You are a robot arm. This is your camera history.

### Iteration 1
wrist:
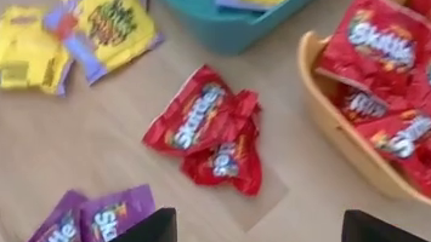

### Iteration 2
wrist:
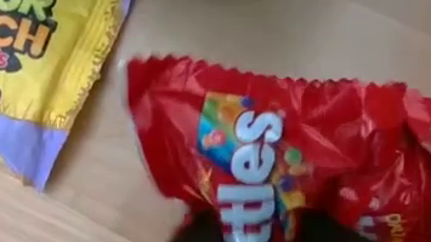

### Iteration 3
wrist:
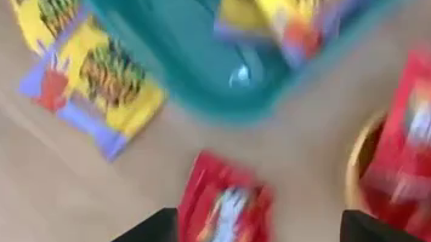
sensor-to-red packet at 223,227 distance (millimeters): 242
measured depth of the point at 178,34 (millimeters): 261
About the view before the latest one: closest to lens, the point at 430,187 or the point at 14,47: point at 430,187
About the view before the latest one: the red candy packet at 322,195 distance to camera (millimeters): 90
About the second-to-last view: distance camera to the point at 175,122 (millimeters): 92
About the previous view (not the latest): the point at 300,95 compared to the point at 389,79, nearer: point at 300,95
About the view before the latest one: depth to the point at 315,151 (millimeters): 87
